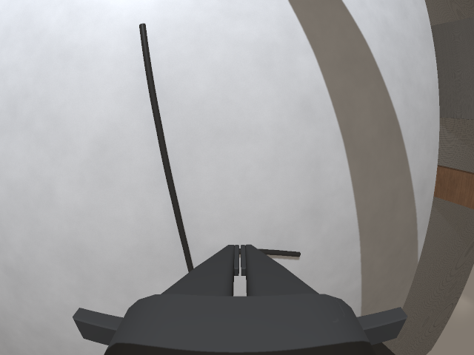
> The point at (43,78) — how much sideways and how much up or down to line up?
It needs 17.8cm to the left and 11.3cm up.
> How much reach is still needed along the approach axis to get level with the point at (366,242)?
17.6cm more.
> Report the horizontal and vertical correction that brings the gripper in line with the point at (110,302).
It needs 14.1cm to the left and 12.2cm down.
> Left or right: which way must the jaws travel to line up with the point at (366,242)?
Going by the photo, right.
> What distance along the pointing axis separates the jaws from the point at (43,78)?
About 6.6cm, forward only.
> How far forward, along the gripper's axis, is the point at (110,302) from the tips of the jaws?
7.2cm along the approach axis.
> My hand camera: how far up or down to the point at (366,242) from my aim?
I'd say 10.2cm down.
